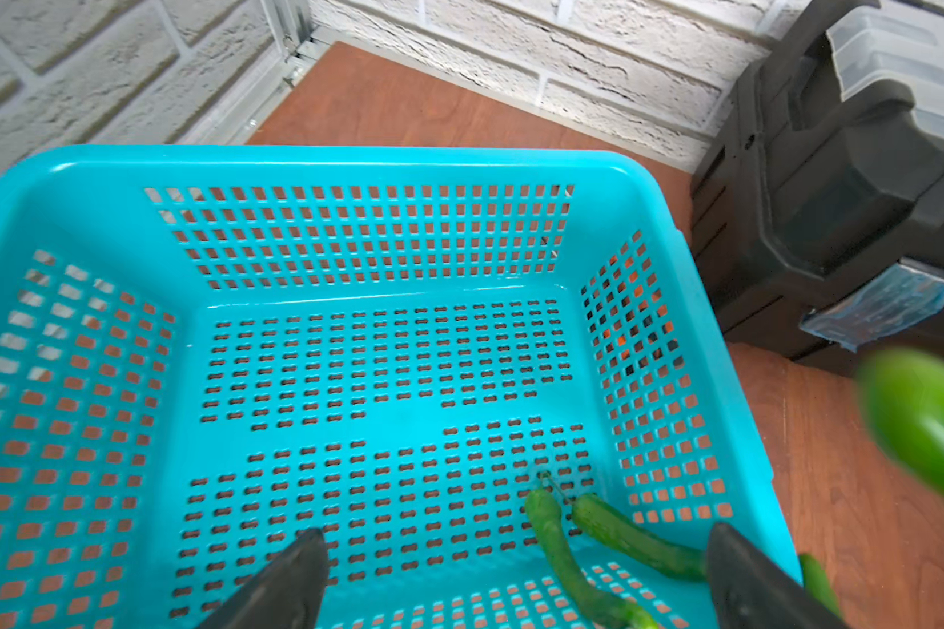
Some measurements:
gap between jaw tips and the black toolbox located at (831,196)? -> about 23.2 centimeters
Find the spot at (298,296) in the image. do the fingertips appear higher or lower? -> lower
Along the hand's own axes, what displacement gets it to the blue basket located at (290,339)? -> left by 16.5 centimeters, down by 4.8 centimeters, forward by 17.7 centimeters
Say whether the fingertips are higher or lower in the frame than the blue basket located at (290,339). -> lower
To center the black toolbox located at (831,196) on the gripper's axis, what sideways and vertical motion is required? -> right by 16.9 centimeters, up by 4.9 centimeters
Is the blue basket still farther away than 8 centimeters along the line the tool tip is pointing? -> yes
